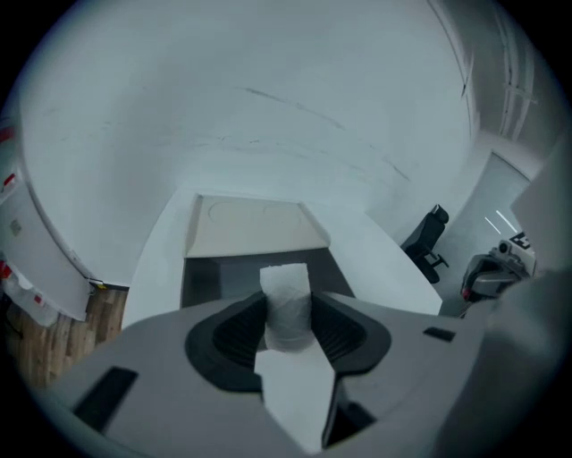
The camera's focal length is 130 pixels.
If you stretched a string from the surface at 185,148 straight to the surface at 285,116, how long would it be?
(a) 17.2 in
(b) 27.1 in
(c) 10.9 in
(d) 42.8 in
(c) 10.9 in
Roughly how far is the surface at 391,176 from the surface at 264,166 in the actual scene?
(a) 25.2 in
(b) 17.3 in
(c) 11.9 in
(a) 25.2 in
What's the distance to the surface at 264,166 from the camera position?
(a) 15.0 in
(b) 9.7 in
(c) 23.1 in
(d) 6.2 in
(a) 15.0 in
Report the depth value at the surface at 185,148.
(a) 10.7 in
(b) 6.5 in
(a) 10.7 in
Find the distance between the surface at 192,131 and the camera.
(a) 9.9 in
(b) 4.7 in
(a) 9.9 in
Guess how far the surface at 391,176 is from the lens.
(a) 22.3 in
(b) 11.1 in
(a) 22.3 in
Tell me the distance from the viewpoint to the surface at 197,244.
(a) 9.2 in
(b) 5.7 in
(b) 5.7 in
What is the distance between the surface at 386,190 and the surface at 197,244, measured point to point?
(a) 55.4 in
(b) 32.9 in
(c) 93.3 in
(b) 32.9 in
